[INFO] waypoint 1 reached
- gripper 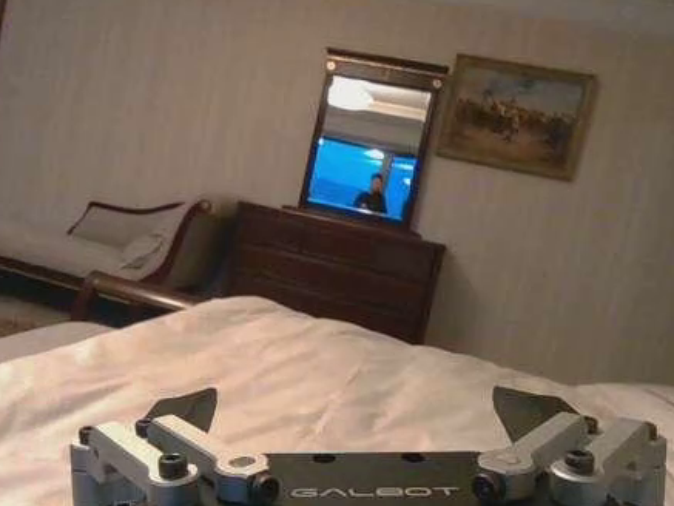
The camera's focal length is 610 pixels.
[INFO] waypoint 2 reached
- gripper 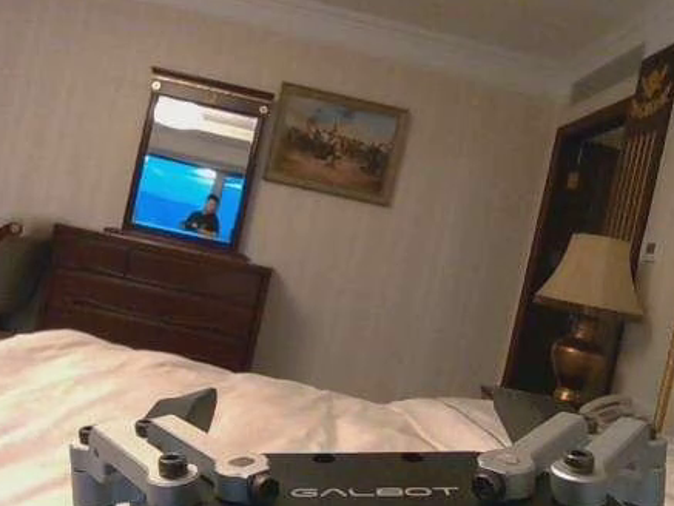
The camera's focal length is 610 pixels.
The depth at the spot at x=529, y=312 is 3.7 metres.
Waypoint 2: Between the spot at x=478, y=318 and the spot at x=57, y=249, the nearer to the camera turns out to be the spot at x=57, y=249.
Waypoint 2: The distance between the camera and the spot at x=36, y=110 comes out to 3.6 metres.
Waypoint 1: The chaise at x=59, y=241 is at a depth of 3.5 metres.
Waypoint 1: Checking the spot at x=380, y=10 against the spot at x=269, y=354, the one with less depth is the spot at x=269, y=354.
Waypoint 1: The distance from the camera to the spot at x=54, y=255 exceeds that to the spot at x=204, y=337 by 2.0 metres.
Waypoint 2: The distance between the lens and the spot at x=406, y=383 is 3.8 metres.
